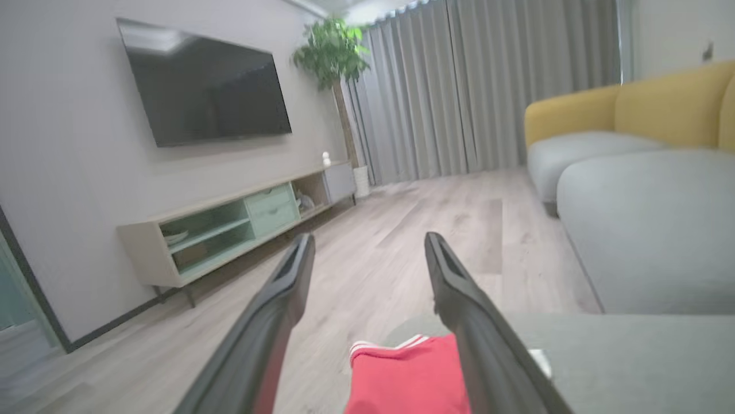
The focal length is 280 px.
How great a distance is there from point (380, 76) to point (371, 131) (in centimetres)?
70.2

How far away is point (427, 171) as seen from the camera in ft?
12.106

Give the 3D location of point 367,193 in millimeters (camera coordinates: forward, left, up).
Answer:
(3372, 0, 313)

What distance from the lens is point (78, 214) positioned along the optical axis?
1.340 metres

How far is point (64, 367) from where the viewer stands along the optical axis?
3.822 feet

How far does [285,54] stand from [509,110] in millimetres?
2464

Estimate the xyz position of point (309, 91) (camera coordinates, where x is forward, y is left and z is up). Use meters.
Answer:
(3.032, 0.635, 1.388)

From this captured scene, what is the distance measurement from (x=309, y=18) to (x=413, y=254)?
3070 mm

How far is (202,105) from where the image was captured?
1.845 meters

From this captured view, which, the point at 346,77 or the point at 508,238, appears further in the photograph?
the point at 346,77

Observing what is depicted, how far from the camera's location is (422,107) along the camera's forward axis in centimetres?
348.4

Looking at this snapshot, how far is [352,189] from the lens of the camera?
298.1 cm

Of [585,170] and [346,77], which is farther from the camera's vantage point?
[346,77]

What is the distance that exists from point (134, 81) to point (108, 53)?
0.174 meters

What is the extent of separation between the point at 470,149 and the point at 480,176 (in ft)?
1.677

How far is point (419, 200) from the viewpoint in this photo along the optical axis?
2650 mm

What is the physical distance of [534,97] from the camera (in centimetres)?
298.6

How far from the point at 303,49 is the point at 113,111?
1893 millimetres

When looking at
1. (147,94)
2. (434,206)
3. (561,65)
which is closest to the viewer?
(147,94)

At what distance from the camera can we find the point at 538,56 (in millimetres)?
2865

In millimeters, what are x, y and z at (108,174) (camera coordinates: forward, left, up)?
(1454, 1393, 242)

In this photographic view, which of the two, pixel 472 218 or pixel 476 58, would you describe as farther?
pixel 476 58

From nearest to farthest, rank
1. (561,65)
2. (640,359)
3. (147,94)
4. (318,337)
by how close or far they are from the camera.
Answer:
(640,359) < (318,337) < (147,94) < (561,65)
